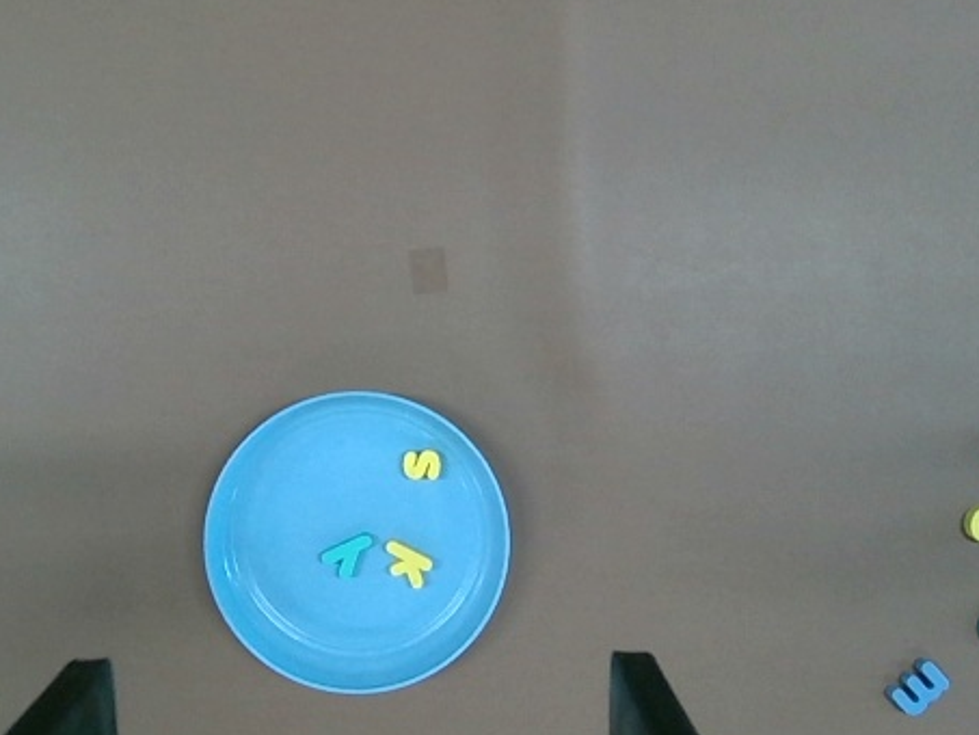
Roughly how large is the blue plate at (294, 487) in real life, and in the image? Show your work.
Actual size ≈ 20.0 cm
Edge pixels: (204, 543), (511, 543)
Size in pixels = 511 - 204 = 307 px
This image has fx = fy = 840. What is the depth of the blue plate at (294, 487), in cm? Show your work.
Depth = focal length × actual size / size in pixels = 840 × 20.0 / 307 = 54.7 cm
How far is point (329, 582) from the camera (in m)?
0.562
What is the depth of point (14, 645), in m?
0.567
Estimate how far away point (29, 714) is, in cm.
12.7
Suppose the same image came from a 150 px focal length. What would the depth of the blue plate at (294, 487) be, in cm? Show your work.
Depth = focal length × actual size / size in pixels = 150 × 20.0 / 307 = 9.8 cm
